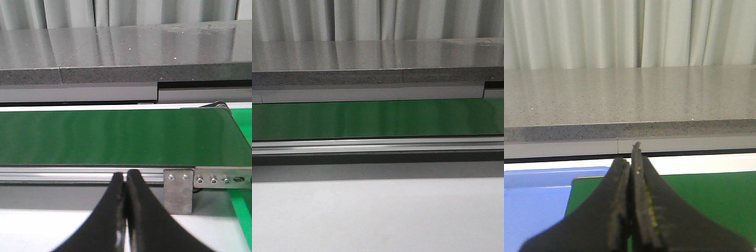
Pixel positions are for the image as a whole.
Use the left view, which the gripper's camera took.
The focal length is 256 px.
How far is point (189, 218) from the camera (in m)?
0.299
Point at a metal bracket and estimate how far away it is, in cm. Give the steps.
Position in the image: (178, 189)
Opposite edges: (164, 192), (192, 192)
Apparent size = 192 - 164 = 28 px
Real size ≈ 3.1 cm
Distance = focal length × real size / apparent size = 256 × 3.1 / 28 = 28.3 cm
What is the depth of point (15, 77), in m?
0.554
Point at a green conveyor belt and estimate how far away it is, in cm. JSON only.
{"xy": [93, 137], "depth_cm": 34.6}
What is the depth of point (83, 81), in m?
0.546
